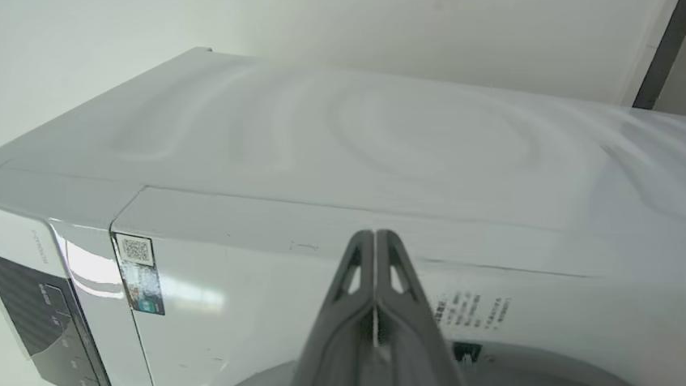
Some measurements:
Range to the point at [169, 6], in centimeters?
74.2

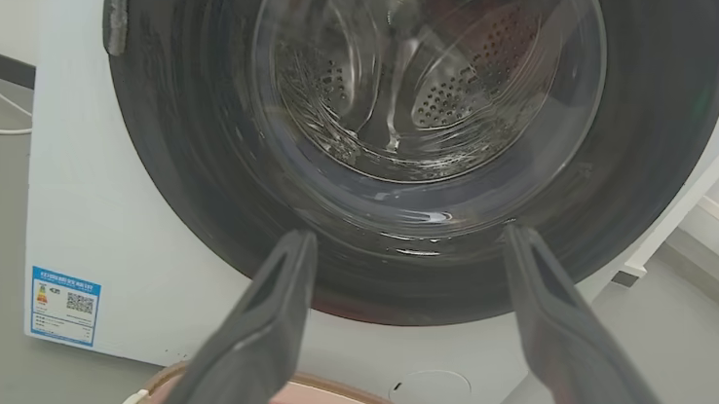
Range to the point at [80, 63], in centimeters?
42.0

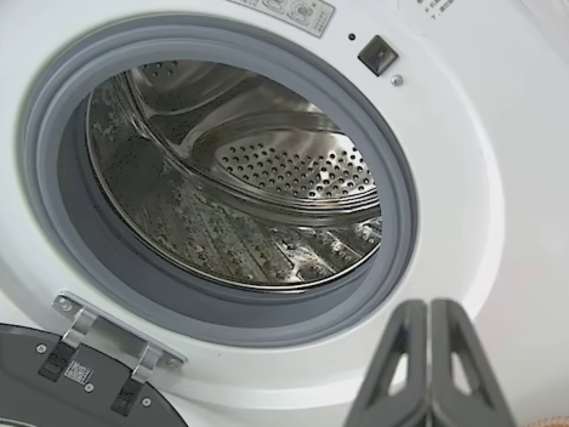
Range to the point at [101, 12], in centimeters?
46.9

